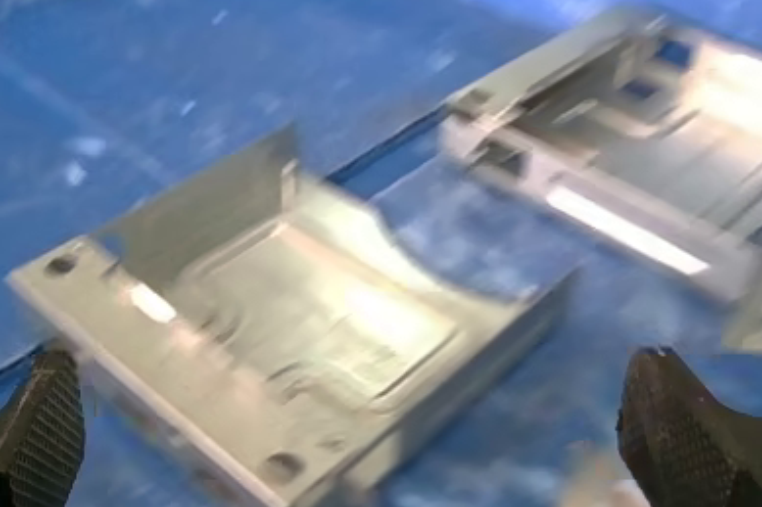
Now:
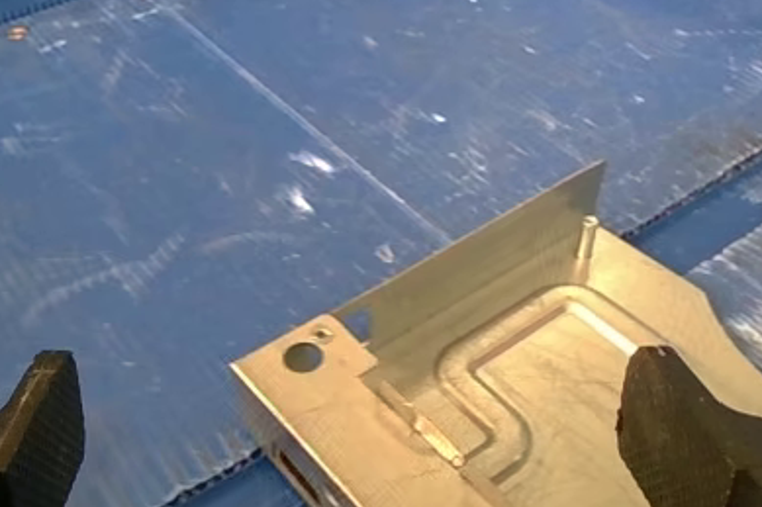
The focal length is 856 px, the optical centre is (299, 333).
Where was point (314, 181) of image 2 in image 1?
[87, 158]
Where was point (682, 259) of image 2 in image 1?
[367, 191]
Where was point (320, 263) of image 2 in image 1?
[90, 215]
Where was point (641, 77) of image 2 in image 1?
[347, 68]
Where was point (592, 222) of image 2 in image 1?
[292, 165]
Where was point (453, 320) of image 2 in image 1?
[188, 243]
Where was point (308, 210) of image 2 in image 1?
[81, 179]
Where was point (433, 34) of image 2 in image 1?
[188, 44]
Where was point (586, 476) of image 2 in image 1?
[280, 335]
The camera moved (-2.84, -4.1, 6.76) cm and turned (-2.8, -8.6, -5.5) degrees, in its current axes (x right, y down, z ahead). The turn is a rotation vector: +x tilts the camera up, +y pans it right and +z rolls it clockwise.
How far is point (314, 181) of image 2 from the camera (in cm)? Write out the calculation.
Same point in image 1: (87, 158)
Lens distortion: small
With the camera's turn undone = (87, 158) rotated by (2.8, 8.6, 5.5) degrees = (237, 105)
Disparity in x = 237 - 314 = -77 px
Pixels from centre = 237 - 299 = -62 px
Depth = (focal length * move right - pixels from centre * move ahead) / disparity = (856 * (-2.84) - (-62) * 6.76) / (-77) = (-2431.04 - (-419.12)) / (-77) = -2011.92 / (-77) = 26.1 cm
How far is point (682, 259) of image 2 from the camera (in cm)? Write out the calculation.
Same point in image 1: (367, 191)
Lens distortion: small
With the camera's turn undone = (367, 191) rotated by (2.8, 8.6, 5.5) degrees = (516, 157)
Disparity in x = 516 - 682 = -166 px
Pixels from centre = 516 - 299 = 217 px
Depth = (focal length * move right - pixels from centre * move ahead) / disparity = (856 * (-2.84) - 217 * 6.76) / (-166) = (-2431.04 - 1466.92) / (-166) = -3897.96 / (-166) = 23.5 cm
